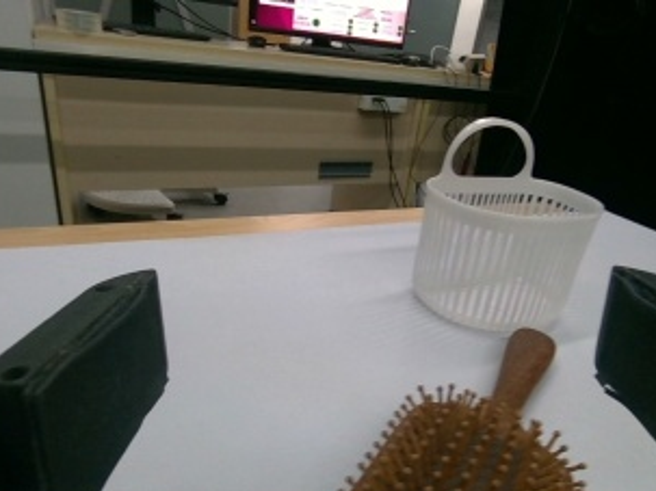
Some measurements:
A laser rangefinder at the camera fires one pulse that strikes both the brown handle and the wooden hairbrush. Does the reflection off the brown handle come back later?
yes
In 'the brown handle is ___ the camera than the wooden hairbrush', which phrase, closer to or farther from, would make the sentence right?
farther from
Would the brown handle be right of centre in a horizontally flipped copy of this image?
no
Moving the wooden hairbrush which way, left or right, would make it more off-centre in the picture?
right
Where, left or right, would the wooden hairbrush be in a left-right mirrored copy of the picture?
left
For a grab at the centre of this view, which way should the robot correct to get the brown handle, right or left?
right
